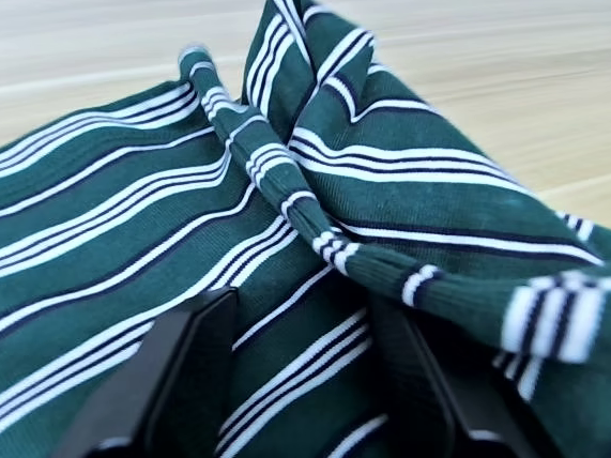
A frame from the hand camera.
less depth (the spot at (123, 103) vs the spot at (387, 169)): the spot at (387, 169)
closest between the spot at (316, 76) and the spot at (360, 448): the spot at (360, 448)
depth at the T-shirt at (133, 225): 117 millimeters
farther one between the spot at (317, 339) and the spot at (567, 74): the spot at (567, 74)
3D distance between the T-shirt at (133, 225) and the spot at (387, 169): 89 millimeters
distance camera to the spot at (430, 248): 85 millimeters
